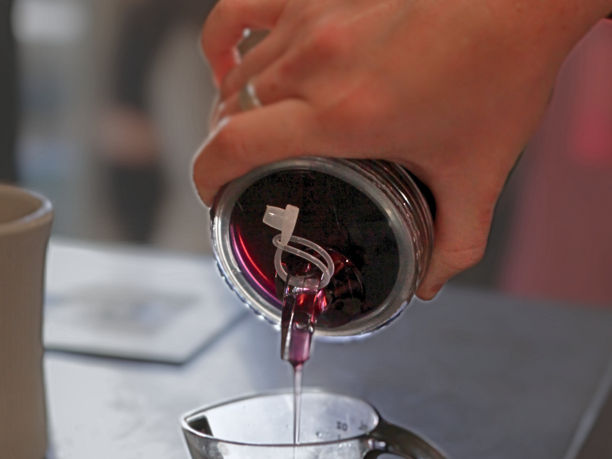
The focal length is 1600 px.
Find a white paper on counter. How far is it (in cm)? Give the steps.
Location: (133, 302)
Endpoints: (45, 293), (247, 311)
Span in pixels = √((247 − 45)² + (311 − 293)²) = 203 px
Real span ≈ 10.1 cm
Distance from the camera = focal length × real span / span in pixels = 1600 × 10.1 / 203 = 79.6 cm
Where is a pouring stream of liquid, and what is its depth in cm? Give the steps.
Location: (298, 334)
Endpoints: (293, 443), (301, 277)
Span in pixels = √((301 − 293)² + (443 − 277)²) = 166 px
Real span ≈ 5.5 cm
Distance from the camera = focal length × real span / span in pixels = 1600 × 5.5 / 166 = 53.0 cm
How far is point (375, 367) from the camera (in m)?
0.73
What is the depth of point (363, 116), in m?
0.48
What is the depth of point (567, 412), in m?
0.68
